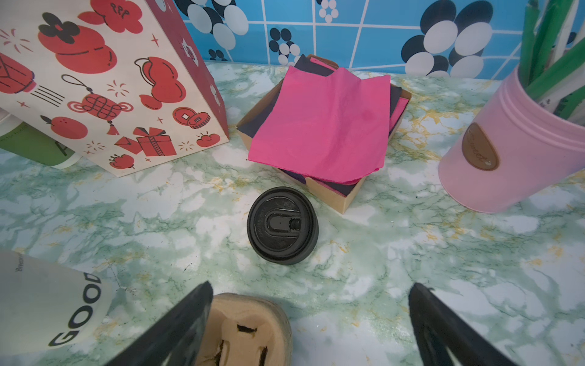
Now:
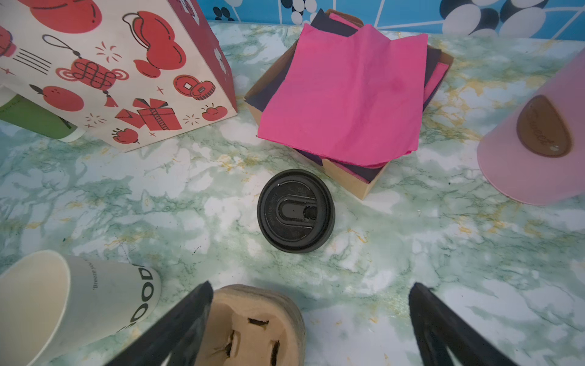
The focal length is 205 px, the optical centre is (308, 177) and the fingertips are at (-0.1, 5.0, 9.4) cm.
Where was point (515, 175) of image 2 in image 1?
[467, 187]
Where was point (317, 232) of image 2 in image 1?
[302, 241]
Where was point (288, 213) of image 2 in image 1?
[275, 225]
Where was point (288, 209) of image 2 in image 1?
[275, 222]
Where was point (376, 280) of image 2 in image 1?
[357, 286]
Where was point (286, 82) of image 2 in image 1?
[274, 113]
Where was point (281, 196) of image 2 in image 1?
[269, 210]
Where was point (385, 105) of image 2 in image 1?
[358, 132]
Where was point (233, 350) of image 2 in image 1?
[222, 360]
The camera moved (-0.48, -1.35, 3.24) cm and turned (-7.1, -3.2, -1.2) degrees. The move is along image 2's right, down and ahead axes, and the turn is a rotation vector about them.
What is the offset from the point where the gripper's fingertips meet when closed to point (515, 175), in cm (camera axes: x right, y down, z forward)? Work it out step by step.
Same point in image 1: (467, 187)
Lens distortion: small
With the camera's turn undone = (467, 187) rotated by (7.1, 3.2, 1.2) degrees = (486, 165)
Shift in x = 486 - 515 = -29 px
Pixels from centre = 486 - 308 = 178 px
Depth = (focal length * move right - pixels from centre * move ahead) / shift = (205 * (-0.48) - 178 * 3.24) / (-29) = (-98.4 - 576.72) / (-29) = -675.12 / (-29) = 23.3 cm
Right of the camera = (x - centre x) * depth / focal length = (515 - 308) * 23.3 / 205 = 23.5 cm
Down from the camera = (y - centre y) * depth / focal length = (175 - 177) * 23.3 / 205 = -0.2 cm
From the fingertips = (right, down, depth) - fingertips = (23.5, -0.2, 23.3) - (-0.1, 5.0, 9.4) = (23.6, -5.2, 13.9) cm
Is that point where the fingertips would close? no
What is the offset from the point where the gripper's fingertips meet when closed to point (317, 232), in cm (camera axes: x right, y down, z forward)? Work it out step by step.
Same point in image 1: (302, 241)
Lens distortion: small
With the camera's turn undone = (302, 241) rotated by (7.1, 3.2, 1.2) degrees = (312, 214)
Shift in y = 214 - 232 = -18 px
Pixels from centre = 214 - 177 = 37 px
Depth = (focal length * move down - pixels from centre * move ahead) / shift = (205 * (-1.35) - 37 * 3.24) / (-18) = (-276.75 - 119.88) / (-18) = -396.63 / (-18) = 22.0 cm
Right of the camera: about 0.9 cm
Down from the camera: about 5.6 cm
From the fingertips = (right, down, depth) - fingertips = (0.9, 5.6, 22.0) - (-0.1, 5.0, 9.4) = (1.0, 0.6, 12.6) cm
Is that point where the fingertips would close? no
